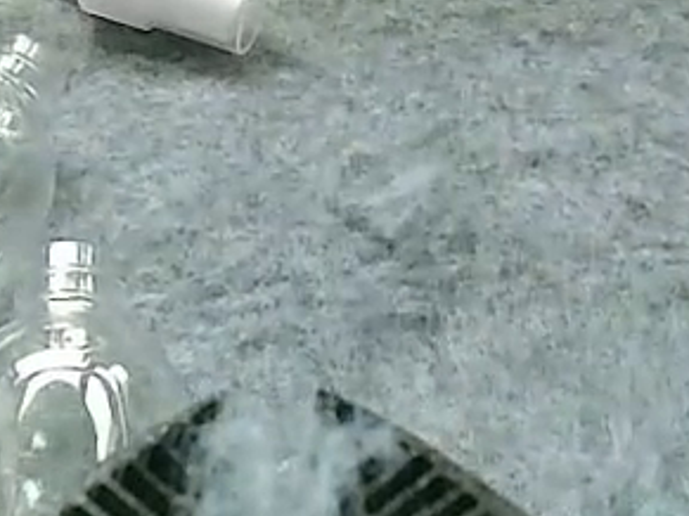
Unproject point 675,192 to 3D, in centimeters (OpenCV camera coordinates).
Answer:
(7.4, -1.5, 24.3)

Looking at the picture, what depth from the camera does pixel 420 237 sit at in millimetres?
231

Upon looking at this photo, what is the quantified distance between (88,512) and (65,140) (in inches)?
5.85

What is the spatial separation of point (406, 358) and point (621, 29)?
0.113 meters

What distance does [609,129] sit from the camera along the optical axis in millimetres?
253

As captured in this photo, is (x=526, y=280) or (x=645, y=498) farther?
(x=526, y=280)

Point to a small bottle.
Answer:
(46, 420)

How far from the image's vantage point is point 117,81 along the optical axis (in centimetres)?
25.2

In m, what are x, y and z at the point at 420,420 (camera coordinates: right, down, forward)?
(0.015, 0.031, 0.207)

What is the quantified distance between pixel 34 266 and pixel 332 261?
0.204 feet

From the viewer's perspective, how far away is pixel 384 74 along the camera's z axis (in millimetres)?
259

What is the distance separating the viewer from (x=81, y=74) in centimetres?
25.3

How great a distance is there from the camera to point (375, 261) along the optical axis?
0.227m

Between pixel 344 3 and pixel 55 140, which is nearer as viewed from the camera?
pixel 55 140

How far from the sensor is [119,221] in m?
0.229

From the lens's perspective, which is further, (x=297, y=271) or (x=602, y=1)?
(x=602, y=1)

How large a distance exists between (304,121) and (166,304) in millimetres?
58

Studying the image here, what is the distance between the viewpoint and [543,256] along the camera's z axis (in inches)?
9.08
